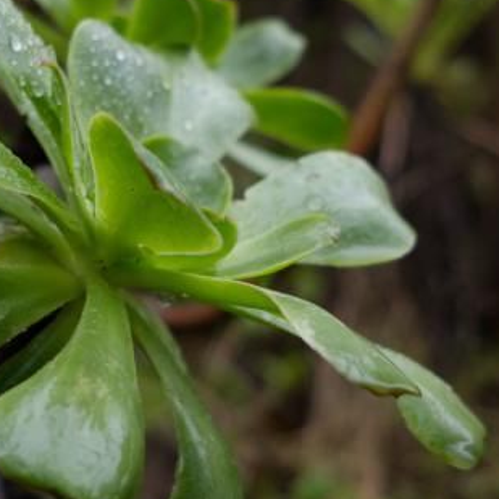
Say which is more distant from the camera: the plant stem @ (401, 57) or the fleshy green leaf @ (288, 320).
plant stem

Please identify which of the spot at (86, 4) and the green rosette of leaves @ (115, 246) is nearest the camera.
green rosette of leaves @ (115, 246)

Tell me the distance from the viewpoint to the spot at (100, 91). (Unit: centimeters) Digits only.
24.2

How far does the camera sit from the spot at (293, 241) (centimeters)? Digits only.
23.1

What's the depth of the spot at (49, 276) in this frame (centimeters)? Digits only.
23.4

